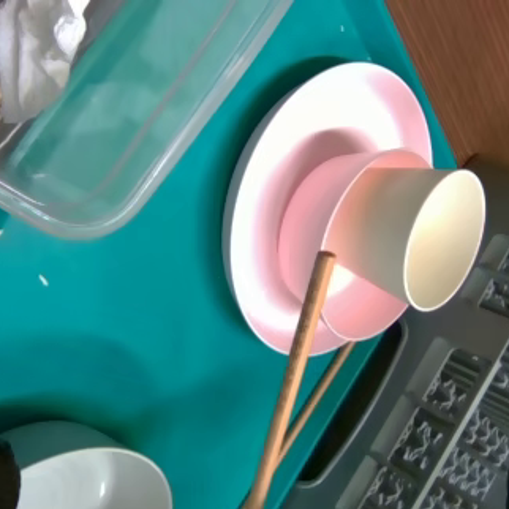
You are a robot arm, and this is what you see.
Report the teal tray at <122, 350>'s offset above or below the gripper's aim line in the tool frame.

8.0 centimeters down

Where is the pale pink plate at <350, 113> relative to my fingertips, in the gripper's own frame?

5.1 centimeters right; 2.9 centimeters up; 25.1 centimeters forward

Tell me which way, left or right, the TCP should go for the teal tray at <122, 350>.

left

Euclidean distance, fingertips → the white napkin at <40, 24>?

15.6 centimeters

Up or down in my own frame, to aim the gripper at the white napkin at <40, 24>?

up

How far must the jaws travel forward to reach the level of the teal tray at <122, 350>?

16.0 centimeters

